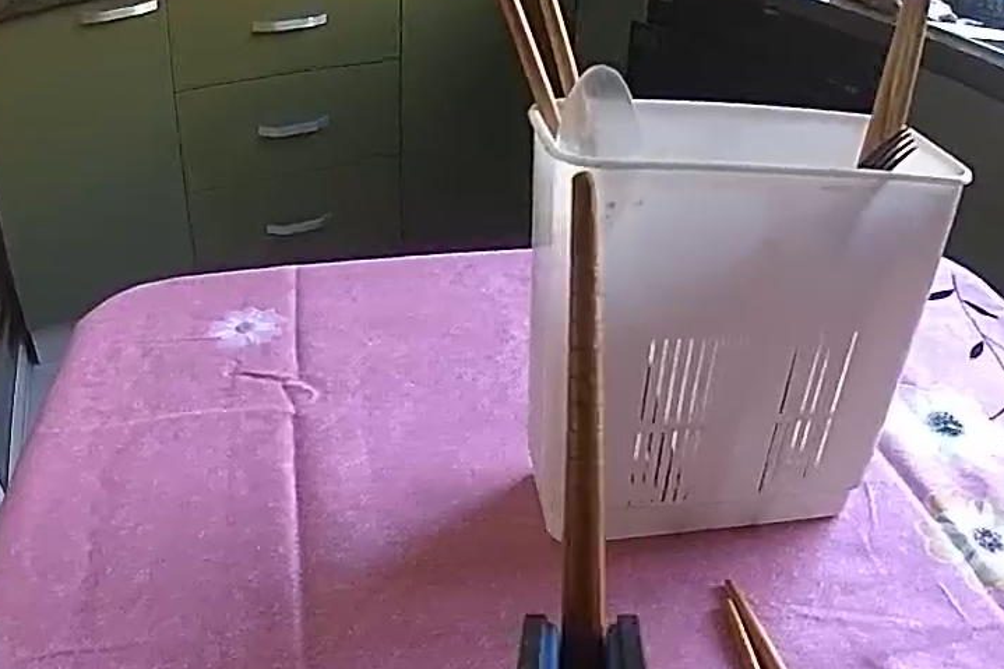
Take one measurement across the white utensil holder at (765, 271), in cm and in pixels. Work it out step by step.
Actual size ≈ 16.2 cm
Edges: (748, 522), (750, 106)
Size in the image = √((750 − 748)² + (522 − 106)²) = 416 px
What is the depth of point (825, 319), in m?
0.283
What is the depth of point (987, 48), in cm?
96.8
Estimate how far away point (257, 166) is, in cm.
162.1
